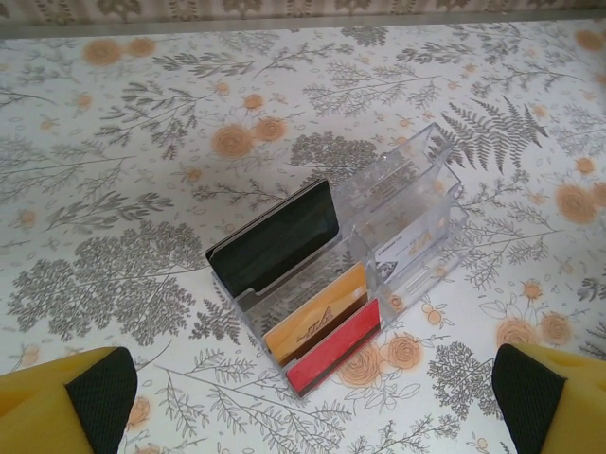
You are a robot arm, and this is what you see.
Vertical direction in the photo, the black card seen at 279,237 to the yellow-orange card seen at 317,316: down.
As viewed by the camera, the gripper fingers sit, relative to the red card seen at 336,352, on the left.
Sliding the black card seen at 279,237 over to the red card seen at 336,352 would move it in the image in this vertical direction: down.
